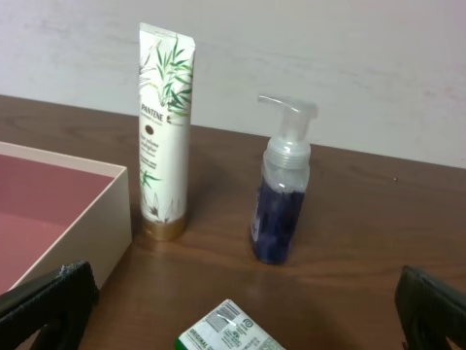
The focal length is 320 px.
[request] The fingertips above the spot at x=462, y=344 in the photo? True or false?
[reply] true
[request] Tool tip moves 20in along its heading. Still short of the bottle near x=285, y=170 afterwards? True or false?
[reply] false
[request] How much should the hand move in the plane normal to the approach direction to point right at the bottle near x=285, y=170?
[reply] 39mm right, then 44mm down
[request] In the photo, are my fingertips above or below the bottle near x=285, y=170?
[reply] below
